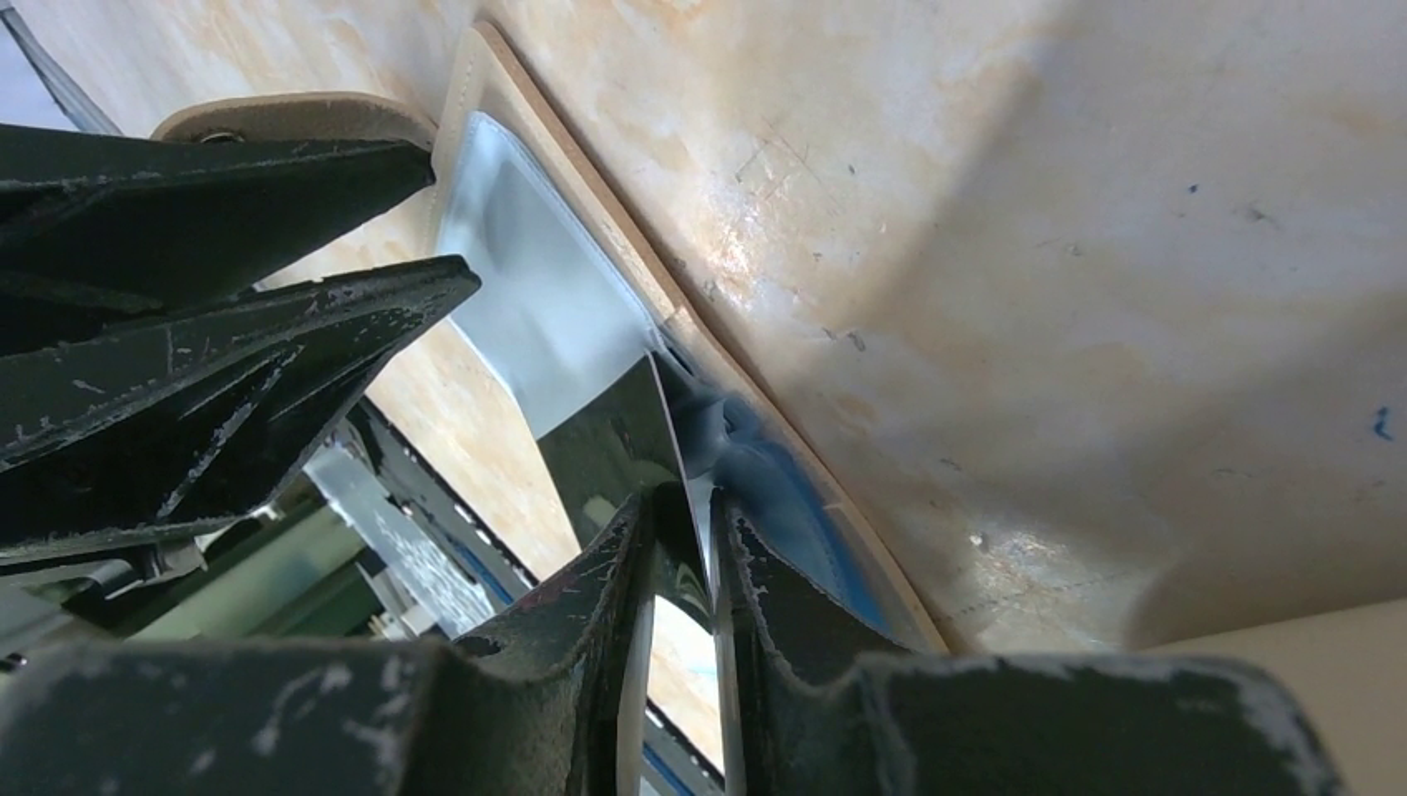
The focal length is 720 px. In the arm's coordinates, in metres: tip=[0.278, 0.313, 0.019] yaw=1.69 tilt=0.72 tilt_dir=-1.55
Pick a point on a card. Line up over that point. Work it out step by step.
Card: pixel (623, 440)
Going straight down, the gripper lands at: (714, 475)
Error right in the picture ≈ -0.017 m
Error up in the picture ≈ 0.007 m
Picture right, in the arm's axes = (cos(yaw), sin(yaw)) = (cos(1.69), sin(1.69)) = (-0.119, 0.993)
Picture up, in the arm's axes = (-sin(yaw), cos(yaw)) = (-0.993, -0.119)
Move = error right * picture right + error up * picture up = -0.017 * (-0.119, 0.993) + 0.007 * (-0.993, -0.119) = (-0.005, -0.018) m
Goal = tip + move = (0.278, 0.313) + (-0.005, -0.018) = (0.273, 0.295) m
Distance to move = sqrt((-0.005)^2 + (-0.018)^2) = 0.019 m
Lined up before moving (within 0.02 m)? 0.019 < 0.02, so yes
